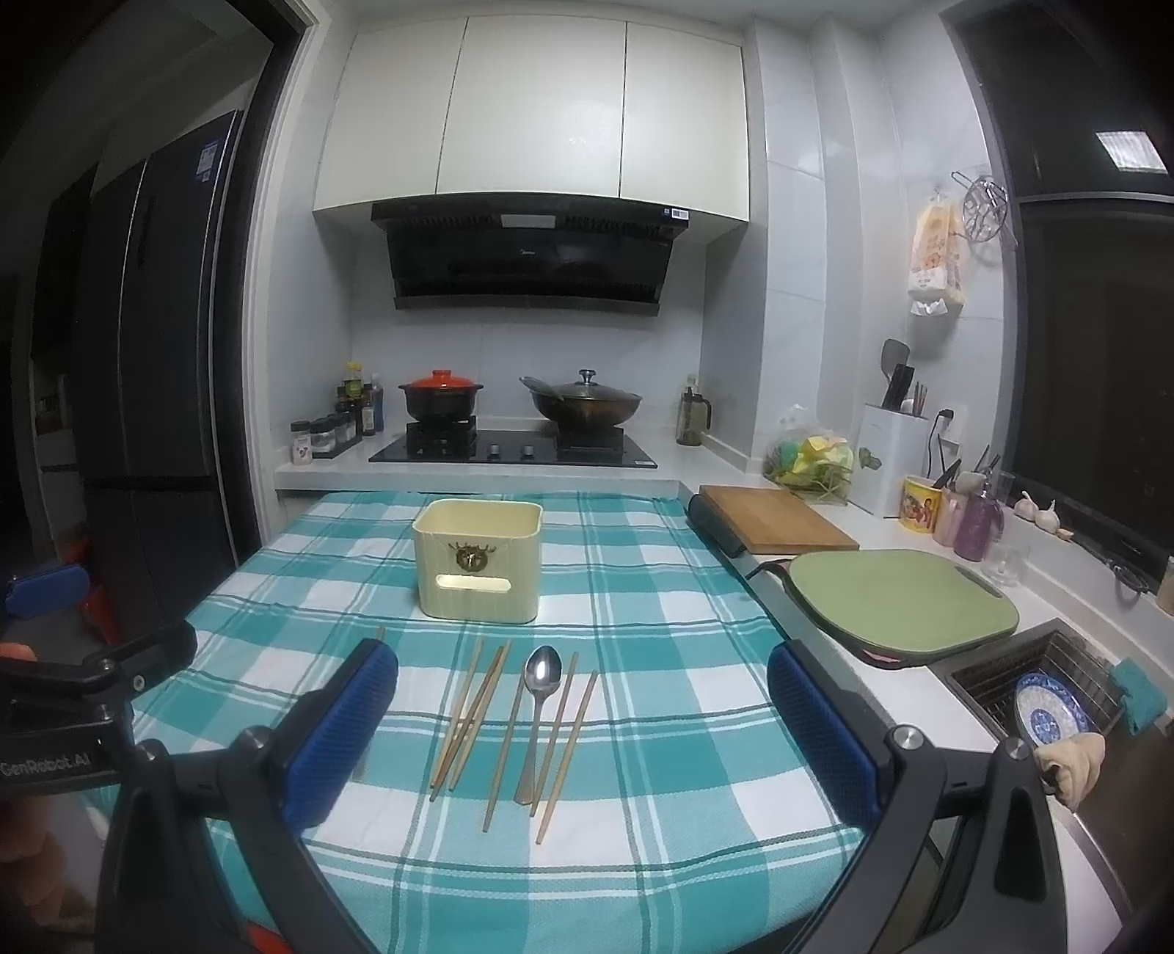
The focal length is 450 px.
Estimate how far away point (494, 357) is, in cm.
147.7
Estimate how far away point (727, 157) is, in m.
0.96
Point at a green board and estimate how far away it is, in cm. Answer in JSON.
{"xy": [902, 604], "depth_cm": 48.7}
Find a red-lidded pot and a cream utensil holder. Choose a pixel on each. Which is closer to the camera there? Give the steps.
Red-lidded pot: pixel (442, 398), depth ≈ 118.4 cm
Cream utensil holder: pixel (478, 551), depth ≈ 53.4 cm
Comparison: 53.4 < 118.4
Answer: cream utensil holder
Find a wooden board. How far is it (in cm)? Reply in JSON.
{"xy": [768, 518], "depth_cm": 76.3}
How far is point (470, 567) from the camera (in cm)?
54.0
